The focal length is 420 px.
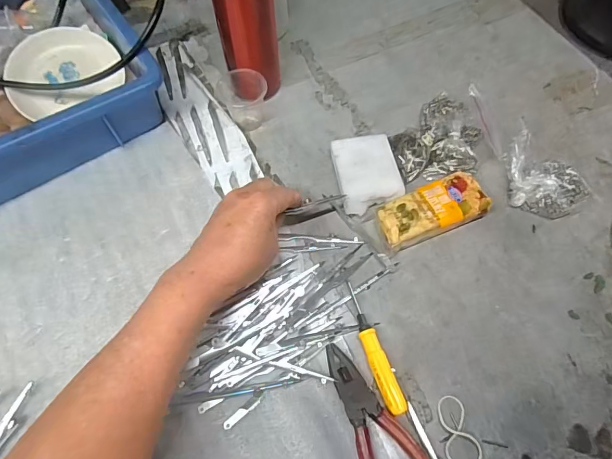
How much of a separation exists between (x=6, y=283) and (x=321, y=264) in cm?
28.6

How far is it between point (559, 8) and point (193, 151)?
1535 mm

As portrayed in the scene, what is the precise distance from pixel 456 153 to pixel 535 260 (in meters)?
0.13

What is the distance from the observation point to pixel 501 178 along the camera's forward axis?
0.43 m

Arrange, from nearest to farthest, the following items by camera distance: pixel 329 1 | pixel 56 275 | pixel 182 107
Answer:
pixel 56 275 → pixel 182 107 → pixel 329 1

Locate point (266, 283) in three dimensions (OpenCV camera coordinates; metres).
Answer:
(-0.035, 0.049, 0.380)

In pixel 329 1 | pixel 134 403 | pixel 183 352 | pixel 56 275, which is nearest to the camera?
pixel 134 403

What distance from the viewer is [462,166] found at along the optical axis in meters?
0.42

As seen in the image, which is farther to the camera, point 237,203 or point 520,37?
point 520,37

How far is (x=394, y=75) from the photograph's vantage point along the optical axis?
1.648 ft

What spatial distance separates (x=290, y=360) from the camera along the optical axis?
1.132ft

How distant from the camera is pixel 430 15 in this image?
0.54 meters

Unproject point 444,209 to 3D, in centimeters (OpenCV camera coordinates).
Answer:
(12.9, -1.8, 38.3)

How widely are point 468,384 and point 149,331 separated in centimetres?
25.3

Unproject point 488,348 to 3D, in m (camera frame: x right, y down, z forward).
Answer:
(0.157, 0.102, 0.354)

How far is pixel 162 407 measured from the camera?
0.25 meters

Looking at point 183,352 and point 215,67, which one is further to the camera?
point 215,67

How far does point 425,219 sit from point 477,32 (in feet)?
1.00

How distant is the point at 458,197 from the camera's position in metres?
0.39

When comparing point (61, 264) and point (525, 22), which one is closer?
point (61, 264)

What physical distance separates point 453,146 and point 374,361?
23.3cm

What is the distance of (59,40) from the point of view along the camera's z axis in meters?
0.47

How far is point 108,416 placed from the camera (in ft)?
0.75
